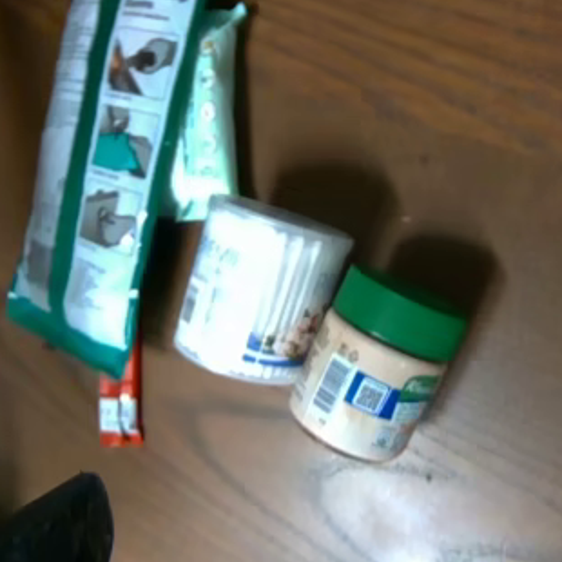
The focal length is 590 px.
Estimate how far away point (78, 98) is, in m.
0.382
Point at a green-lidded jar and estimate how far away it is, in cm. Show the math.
Position in the image: (390, 334)
Opposite edges: (315, 337), (432, 396)
Size in the image = sqrt((432 - 315)^2 + (396 - 337)^2) = 131 px
True size: about 6.4 cm
Distance from the camera = focal length * true size / size in the image = 590 * 6.4 / 131 = 28.8 cm
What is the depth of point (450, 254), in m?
0.325
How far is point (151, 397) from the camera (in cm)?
40.0
